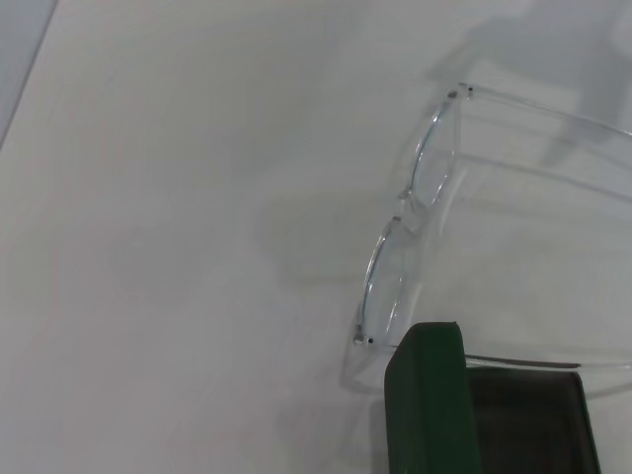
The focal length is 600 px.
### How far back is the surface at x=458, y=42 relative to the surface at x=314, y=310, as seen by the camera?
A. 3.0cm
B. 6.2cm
B

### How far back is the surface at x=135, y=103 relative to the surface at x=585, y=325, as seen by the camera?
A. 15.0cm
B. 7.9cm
A

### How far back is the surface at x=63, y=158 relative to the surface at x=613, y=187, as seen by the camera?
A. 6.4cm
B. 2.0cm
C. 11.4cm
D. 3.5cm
C

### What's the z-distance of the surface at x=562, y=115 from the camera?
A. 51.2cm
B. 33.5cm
B

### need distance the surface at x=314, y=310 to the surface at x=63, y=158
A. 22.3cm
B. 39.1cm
A

